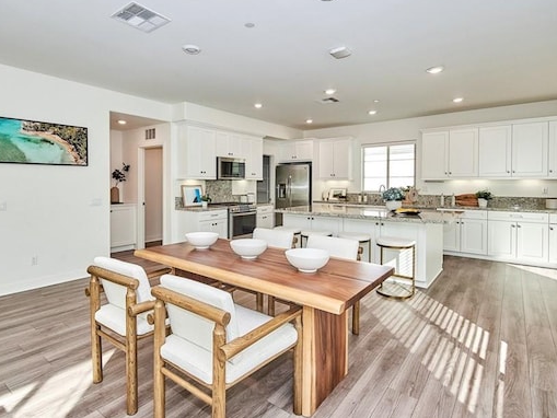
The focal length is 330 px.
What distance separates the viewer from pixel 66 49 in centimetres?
318

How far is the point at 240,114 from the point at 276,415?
215 inches

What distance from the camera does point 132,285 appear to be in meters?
1.79

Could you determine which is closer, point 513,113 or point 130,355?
point 130,355

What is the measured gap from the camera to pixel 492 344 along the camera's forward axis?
2932mm

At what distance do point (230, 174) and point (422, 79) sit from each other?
3.54 meters

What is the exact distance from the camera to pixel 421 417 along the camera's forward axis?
2.00 m

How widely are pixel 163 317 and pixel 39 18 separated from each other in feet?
8.85

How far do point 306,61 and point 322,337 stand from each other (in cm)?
295

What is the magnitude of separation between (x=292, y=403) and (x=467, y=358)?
1.48m

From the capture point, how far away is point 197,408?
1980mm

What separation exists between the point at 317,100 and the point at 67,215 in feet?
13.5

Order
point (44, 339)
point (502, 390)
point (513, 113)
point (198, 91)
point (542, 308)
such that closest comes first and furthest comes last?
point (502, 390)
point (44, 339)
point (542, 308)
point (198, 91)
point (513, 113)

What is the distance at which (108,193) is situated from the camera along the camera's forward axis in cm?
474

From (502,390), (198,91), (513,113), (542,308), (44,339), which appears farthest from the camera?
(513,113)

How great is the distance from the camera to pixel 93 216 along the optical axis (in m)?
4.59

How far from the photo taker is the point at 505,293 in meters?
4.25

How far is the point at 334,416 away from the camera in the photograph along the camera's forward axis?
1982mm

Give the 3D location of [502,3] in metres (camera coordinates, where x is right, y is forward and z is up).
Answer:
(1.69, 2.64, 1.56)

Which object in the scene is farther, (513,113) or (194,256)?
(513,113)

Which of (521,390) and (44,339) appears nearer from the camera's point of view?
(521,390)

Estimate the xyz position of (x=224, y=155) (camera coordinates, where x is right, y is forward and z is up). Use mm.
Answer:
(-1045, 6253, 1018)

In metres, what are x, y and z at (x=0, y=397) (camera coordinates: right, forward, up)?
(-1.75, 1.98, -1.19)
